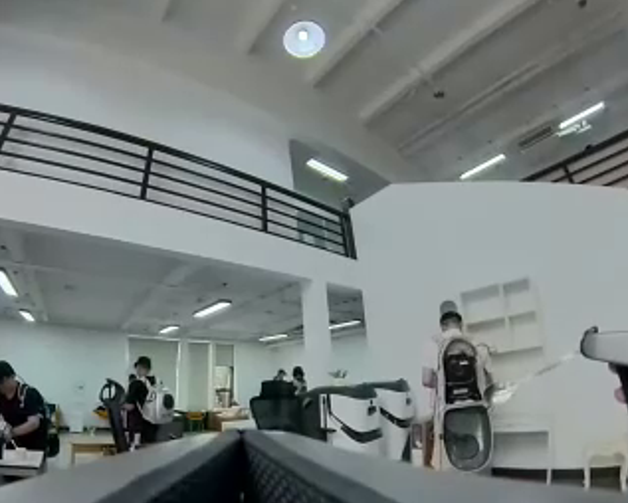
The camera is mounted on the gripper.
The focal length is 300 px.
1. How far off is the spot at column 135, row 234 from the spot at column 472, row 197?
Options: 7.7 meters | 3.5 meters | 0.8 meters | 1.6 meters
3.5 meters
2. Please tell me whether the spot at column 135, row 234 or the spot at column 315, row 226 is farther from the camera.
Options: the spot at column 135, row 234 | the spot at column 315, row 226
the spot at column 315, row 226
3. which is deeper the spot at column 119, row 264 or the spot at column 428, row 72
Options: the spot at column 119, row 264 | the spot at column 428, row 72
the spot at column 428, row 72
4. Estimate depth: the spot at column 472, row 197.
Options: 0.9 meters | 1.7 meters | 3.4 meters
3.4 meters
5. Which of the spot at column 189, row 38 and the spot at column 86, row 280 is at the greater distance from the camera?
Options: the spot at column 86, row 280 | the spot at column 189, row 38
the spot at column 189, row 38
6. Can you measure the spot at column 189, row 38 to the spot at column 428, row 72?
Options: 2.1 meters | 4.2 meters | 8.3 meters | 16.4 meters
4.2 meters
